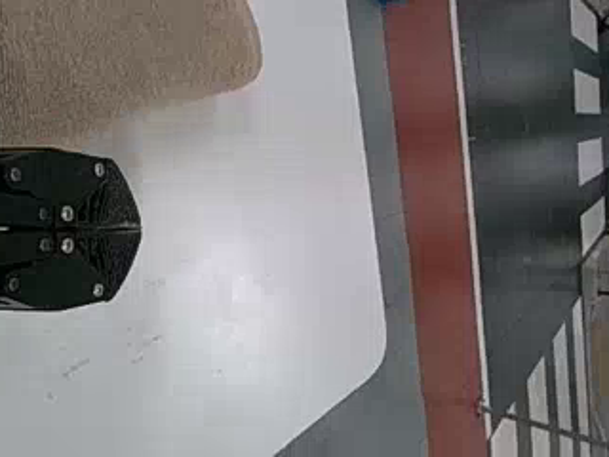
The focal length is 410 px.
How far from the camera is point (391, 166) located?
6.978ft

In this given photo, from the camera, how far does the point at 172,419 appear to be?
276 millimetres

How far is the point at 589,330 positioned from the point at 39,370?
6874 millimetres

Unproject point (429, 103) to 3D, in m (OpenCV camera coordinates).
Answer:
(0.718, -0.724, 2.437)

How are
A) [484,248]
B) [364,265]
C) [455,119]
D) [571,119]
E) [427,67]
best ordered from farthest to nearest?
[571,119], [484,248], [455,119], [427,67], [364,265]

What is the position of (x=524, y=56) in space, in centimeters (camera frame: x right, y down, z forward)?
(199.8, -157.3, 387.0)

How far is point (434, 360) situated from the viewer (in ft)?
8.261

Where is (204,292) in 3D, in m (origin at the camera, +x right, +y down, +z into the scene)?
(-0.073, 0.046, 0.297)

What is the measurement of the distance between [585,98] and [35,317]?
7396 millimetres

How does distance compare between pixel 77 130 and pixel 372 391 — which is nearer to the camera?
pixel 77 130

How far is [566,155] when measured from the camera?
507.2 cm

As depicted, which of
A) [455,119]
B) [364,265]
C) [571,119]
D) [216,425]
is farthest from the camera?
[571,119]

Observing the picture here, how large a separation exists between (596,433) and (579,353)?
1.446m

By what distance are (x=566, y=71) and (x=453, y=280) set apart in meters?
3.964

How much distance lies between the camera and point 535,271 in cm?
401.7

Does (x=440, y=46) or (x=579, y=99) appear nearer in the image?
(x=440, y=46)

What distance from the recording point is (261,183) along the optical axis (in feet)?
1.113

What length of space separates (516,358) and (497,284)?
0.782 meters

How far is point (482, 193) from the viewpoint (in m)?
3.028

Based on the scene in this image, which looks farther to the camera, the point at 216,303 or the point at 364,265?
the point at 364,265

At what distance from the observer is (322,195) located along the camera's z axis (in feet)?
1.306

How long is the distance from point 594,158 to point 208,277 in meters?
7.739

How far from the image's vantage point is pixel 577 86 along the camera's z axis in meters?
5.624
